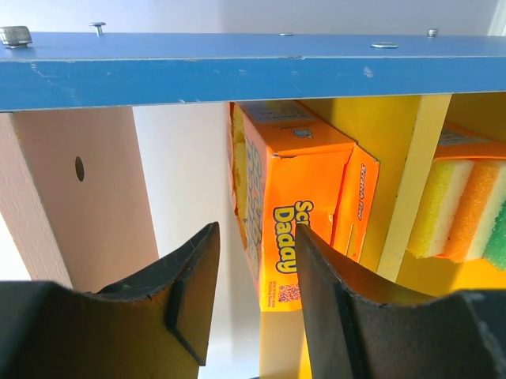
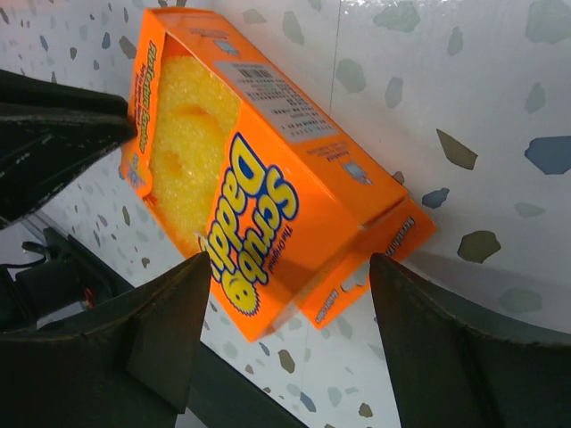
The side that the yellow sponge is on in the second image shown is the left.
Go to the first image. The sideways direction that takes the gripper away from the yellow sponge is left.
